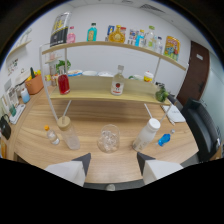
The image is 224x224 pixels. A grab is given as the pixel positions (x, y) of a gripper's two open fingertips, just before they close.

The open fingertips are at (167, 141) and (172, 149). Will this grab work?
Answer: No

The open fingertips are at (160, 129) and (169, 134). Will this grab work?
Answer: No

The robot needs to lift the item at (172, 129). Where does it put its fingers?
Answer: [[166, 131], [172, 138]]

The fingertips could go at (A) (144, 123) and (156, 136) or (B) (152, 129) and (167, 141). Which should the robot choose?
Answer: A

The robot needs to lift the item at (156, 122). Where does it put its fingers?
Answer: [[142, 124], [157, 136]]

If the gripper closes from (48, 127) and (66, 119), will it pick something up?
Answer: No

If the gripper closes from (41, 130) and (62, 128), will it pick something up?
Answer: No

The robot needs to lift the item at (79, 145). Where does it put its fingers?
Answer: [[56, 133], [76, 124]]

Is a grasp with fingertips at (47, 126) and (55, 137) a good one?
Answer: Yes

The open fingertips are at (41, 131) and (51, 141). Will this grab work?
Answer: No

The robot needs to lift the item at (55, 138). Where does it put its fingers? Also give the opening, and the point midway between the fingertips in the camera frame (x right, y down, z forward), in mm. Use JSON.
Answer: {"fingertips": [[43, 138], [56, 127]], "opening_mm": 69, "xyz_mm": [-222, 72, 248]}

